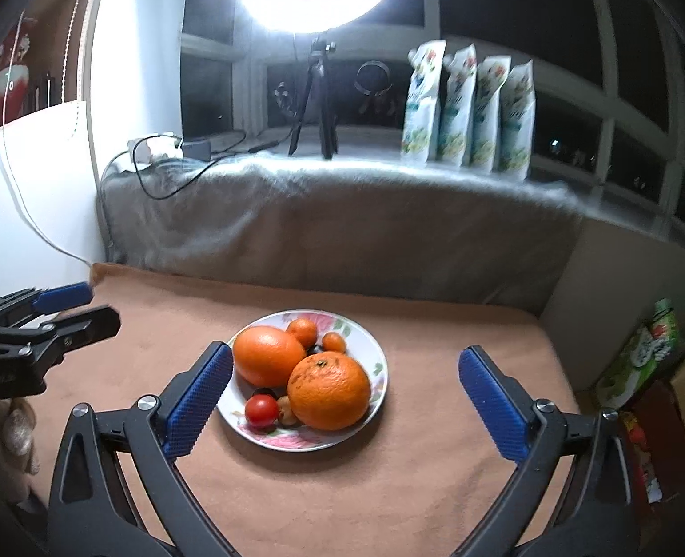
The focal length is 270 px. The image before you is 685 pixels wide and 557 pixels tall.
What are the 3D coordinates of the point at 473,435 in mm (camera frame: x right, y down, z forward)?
(128, 157, 216)

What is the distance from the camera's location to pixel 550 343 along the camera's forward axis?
30.1 cm

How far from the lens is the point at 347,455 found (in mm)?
211

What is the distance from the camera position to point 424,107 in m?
0.38

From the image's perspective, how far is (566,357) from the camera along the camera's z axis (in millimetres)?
344

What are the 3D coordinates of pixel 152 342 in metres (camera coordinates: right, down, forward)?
(-0.268, 0.093, 0.312)

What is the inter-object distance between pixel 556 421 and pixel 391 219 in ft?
0.94

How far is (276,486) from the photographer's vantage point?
18.1 centimetres

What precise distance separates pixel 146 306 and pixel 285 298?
0.25 m

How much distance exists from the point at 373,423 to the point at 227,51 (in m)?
1.13

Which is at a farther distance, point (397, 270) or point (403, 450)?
point (397, 270)

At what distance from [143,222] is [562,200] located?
0.65 m

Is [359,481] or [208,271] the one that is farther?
[208,271]

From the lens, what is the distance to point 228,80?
797 mm

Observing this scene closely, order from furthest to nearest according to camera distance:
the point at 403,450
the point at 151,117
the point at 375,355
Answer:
the point at 151,117 → the point at 375,355 → the point at 403,450

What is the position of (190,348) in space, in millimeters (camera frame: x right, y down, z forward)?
(-198, 94, 312)

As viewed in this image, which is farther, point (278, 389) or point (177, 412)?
point (278, 389)

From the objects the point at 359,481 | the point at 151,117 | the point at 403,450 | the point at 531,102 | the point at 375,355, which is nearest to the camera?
the point at 359,481

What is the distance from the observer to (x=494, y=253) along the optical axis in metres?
0.32

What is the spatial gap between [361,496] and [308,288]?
0.28 metres

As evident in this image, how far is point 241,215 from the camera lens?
335 mm

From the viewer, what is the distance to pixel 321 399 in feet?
0.65

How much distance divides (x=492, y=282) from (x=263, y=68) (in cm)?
111.6
